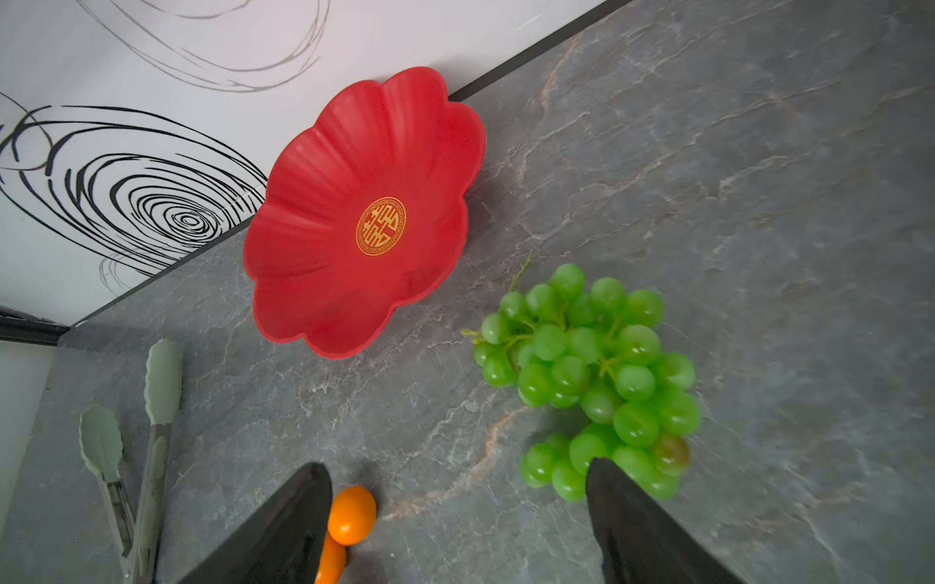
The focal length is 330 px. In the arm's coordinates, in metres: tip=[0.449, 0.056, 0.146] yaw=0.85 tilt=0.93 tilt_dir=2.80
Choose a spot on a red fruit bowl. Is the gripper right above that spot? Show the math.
Red fruit bowl: pixel (324, 242)
Spot straight below the gripper: (537, 452)
Offset right in the picture ~ -0.211 m
Offset up in the picture ~ 0.183 m
Picture right, in the arm's axes = (cos(yaw), sin(yaw)) = (cos(0.85), sin(0.85)) = (0.660, 0.751)
Picture up, in the arm's axes = (-sin(yaw), cos(yaw)) = (-0.751, 0.660)
Move = offset right * picture right + offset up * picture up = -0.211 * (0.660, 0.751) + 0.183 * (-0.751, 0.660) = (-0.277, -0.038) m
New position = tip + move = (0.449, 0.056) + (-0.277, -0.038) = (0.172, 0.018) m
Length of the move = sqrt((-0.277)**2 + (-0.038)**2) = 0.280 m
Lined up (within 0.02 m)? 0.280 >= 0.02, so no
